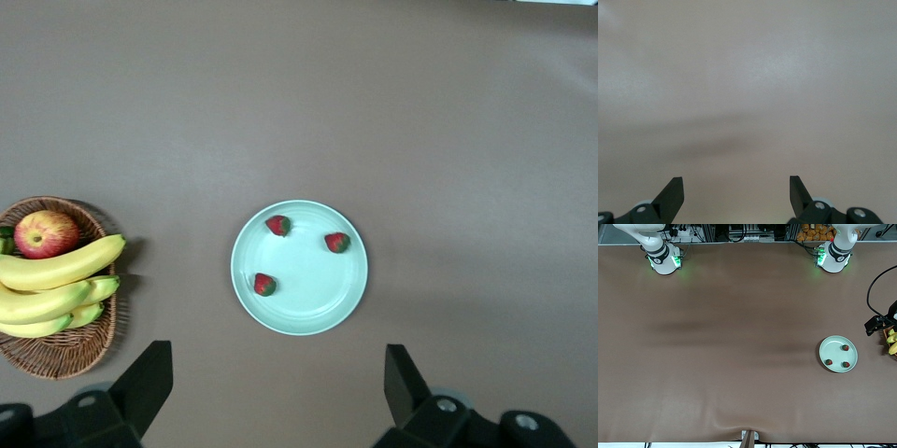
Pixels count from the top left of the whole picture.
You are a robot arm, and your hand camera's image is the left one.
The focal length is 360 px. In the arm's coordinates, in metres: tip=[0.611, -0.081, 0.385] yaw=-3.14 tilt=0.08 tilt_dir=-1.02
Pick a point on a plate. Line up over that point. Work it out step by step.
Plate: at (307, 304)
Spot straight below the gripper: (306, 265)
Gap right in the image ≈ 0.001 m
Gap up in the image ≈ -0.060 m
Image right, in the arm's axes = (cos(yaw), sin(yaw)) = (cos(-3.14), sin(-3.14)) = (-1.000, -0.002)
Image up, in the arm's axes = (-sin(yaw), cos(yaw)) = (0.002, -1.000)
Move = gap right × image right + gap up × image up = 0.001 × (-1.000, -0.002) + (-0.060) × (0.002, -1.000) = (-0.001, 0.060) m
New position = tip + move = (0.611, -0.081) + (-0.001, 0.060) = (0.610, -0.021) m
Distance to move = √((-0.001)² + 0.060²) = 0.060 m
Lined up already (within 0.02 m)? 0.060 ≥ 0.02, so no
